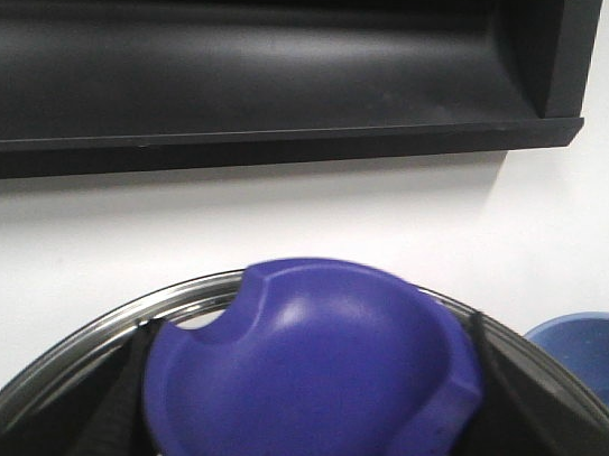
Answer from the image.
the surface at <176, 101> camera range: 34.0 centimeters
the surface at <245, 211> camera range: 41.8 centimeters
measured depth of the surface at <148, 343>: 9.8 centimeters
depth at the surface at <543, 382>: 15.1 centimeters
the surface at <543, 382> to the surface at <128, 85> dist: 28.1 centimeters
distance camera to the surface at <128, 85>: 33.4 centimeters
